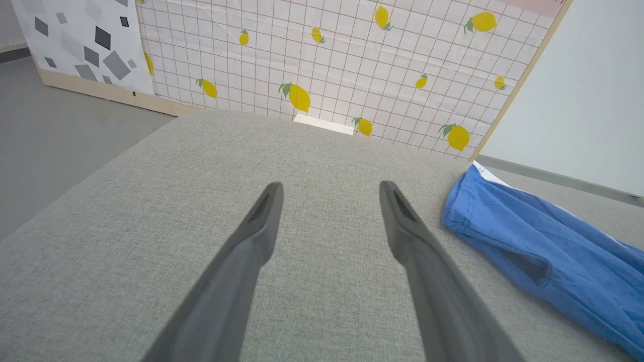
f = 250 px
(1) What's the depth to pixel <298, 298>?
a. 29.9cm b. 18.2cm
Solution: b. 18.2cm
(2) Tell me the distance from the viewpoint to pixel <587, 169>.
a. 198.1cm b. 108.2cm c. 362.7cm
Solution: b. 108.2cm
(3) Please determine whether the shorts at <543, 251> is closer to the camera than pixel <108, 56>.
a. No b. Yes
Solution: b. Yes
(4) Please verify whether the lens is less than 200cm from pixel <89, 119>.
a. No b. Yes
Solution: b. Yes
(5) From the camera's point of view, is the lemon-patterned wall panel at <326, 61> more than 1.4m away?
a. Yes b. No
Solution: b. No
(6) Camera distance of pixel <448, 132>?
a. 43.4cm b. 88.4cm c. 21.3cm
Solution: b. 88.4cm
